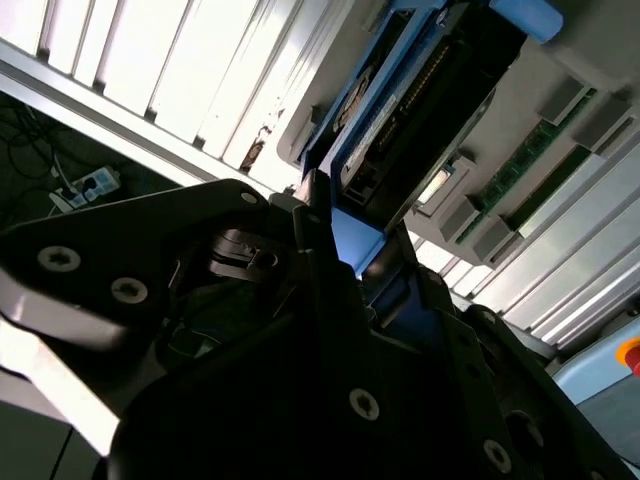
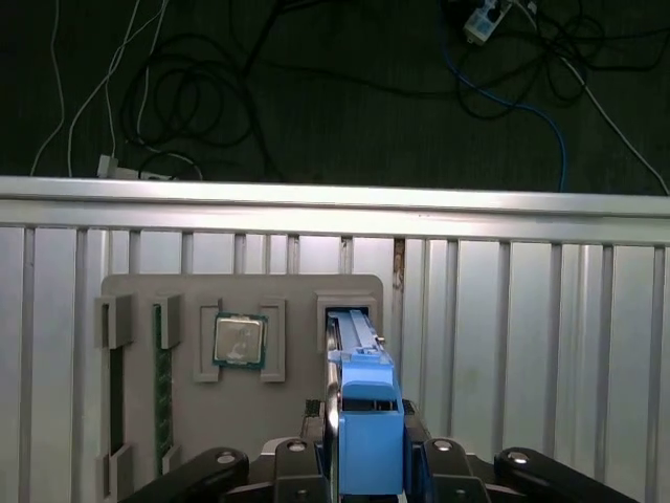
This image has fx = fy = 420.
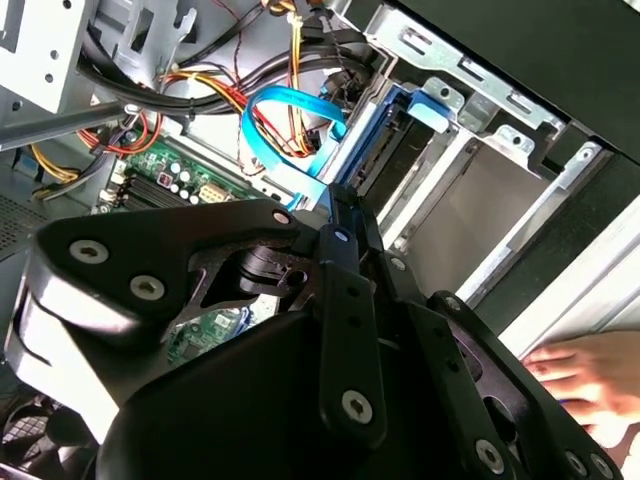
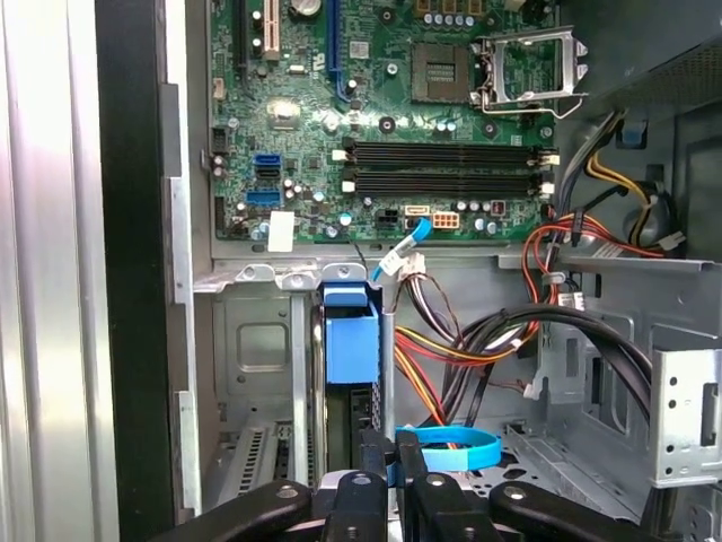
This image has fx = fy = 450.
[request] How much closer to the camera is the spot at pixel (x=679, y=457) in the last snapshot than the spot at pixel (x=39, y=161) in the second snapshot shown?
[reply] 0.966 m
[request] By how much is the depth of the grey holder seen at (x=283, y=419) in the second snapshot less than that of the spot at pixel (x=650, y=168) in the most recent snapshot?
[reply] 0.051 m
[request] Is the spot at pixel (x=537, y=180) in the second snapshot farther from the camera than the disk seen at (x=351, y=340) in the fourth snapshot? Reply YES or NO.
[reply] YES
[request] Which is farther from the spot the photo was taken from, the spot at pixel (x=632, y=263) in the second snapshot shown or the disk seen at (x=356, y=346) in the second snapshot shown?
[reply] the spot at pixel (x=632, y=263) in the second snapshot shown
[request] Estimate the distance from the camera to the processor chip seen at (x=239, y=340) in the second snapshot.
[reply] 0.291 m
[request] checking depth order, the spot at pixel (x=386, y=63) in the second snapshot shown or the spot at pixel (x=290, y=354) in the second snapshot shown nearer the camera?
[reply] the spot at pixel (x=290, y=354) in the second snapshot shown
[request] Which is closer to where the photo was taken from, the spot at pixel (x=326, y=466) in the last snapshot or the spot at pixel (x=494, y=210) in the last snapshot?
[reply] the spot at pixel (x=326, y=466) in the last snapshot
